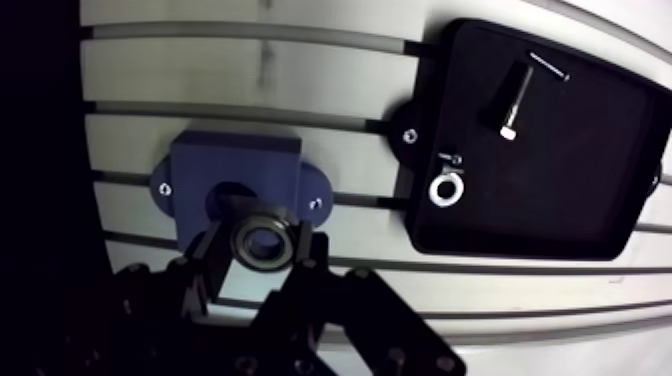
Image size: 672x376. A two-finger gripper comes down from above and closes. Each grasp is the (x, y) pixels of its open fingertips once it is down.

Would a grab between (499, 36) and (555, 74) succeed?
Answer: No

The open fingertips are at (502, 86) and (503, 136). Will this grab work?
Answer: No

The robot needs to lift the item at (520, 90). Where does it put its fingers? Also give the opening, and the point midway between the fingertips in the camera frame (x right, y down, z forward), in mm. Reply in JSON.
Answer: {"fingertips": [[494, 87], [528, 109]], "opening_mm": 28, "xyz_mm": [109, -60, 209]}

